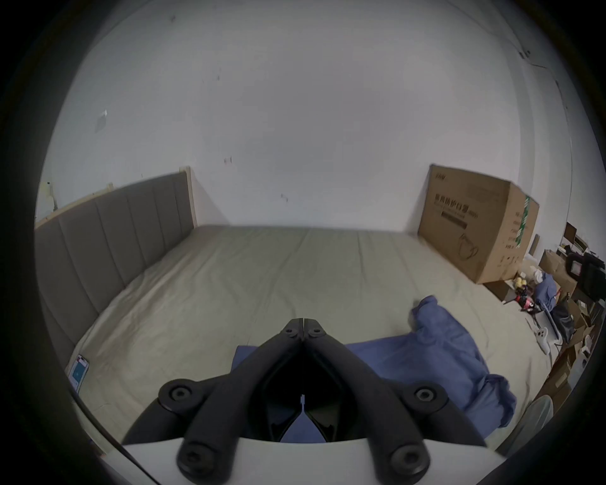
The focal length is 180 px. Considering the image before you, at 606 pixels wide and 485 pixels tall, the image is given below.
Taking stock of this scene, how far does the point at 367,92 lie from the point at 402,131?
308 millimetres

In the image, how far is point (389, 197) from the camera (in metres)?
1.005

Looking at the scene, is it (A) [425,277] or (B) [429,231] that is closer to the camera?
(A) [425,277]

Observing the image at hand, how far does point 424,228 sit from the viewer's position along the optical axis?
101.8cm

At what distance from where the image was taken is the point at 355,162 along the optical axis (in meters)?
0.917

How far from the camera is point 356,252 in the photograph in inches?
31.11

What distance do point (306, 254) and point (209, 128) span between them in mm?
905

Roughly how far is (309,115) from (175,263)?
97.3cm

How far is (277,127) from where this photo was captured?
828 mm

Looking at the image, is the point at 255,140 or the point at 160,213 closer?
the point at 160,213

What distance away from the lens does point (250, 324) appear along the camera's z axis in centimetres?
41.1

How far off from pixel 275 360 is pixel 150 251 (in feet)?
2.796

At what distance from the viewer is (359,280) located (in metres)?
0.600

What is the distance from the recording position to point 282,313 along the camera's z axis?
1.490 ft

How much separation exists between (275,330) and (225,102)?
1125 mm

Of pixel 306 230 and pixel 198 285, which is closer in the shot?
pixel 198 285

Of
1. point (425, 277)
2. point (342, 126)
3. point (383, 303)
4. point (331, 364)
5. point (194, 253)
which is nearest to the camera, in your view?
point (331, 364)

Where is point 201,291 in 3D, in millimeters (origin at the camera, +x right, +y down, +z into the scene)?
(-324, 155, 499)

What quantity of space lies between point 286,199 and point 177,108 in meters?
0.944

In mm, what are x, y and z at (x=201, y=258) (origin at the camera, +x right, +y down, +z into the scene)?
(-432, 66, 676)

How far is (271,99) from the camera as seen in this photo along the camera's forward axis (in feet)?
2.476

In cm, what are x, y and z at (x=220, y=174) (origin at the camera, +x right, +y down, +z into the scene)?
(-48.4, -40.4, 92.8)

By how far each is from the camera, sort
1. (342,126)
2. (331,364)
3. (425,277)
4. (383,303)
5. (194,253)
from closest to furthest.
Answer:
(331,364), (383,303), (425,277), (194,253), (342,126)
